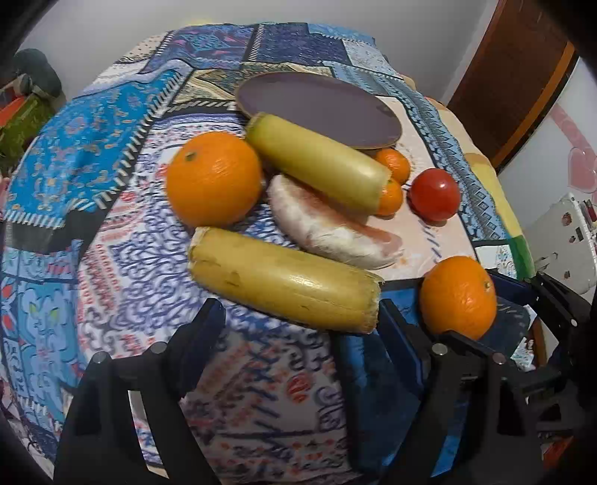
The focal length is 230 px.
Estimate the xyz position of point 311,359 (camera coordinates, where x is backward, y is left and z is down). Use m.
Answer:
(-0.113, -0.007, 0.064)

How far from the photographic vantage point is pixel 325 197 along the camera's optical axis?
0.162 meters

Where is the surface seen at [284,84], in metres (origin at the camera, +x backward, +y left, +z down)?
(-0.252, 0.020, -0.205)

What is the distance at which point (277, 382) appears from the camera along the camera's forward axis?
0.336 ft

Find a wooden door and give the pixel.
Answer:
(515, 75)

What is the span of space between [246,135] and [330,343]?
5.91 inches

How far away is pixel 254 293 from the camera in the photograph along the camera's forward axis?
11.3 cm

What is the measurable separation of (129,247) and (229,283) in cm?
8.9

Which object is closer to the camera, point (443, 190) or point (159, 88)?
point (443, 190)

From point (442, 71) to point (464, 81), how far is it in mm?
232

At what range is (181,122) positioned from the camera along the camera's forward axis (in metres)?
0.196

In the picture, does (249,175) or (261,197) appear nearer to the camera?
(249,175)

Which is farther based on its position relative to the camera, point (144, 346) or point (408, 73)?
point (408, 73)

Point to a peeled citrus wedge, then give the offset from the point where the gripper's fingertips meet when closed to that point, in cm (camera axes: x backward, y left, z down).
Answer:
(328, 231), offset (-0.6, -1.8, -4.0)

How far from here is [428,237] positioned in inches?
7.00

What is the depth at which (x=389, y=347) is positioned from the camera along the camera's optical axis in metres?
0.092

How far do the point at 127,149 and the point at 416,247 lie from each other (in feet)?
0.937

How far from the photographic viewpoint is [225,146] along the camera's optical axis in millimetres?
125

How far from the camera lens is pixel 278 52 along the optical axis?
1.138 ft

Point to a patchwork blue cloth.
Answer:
[93,149]
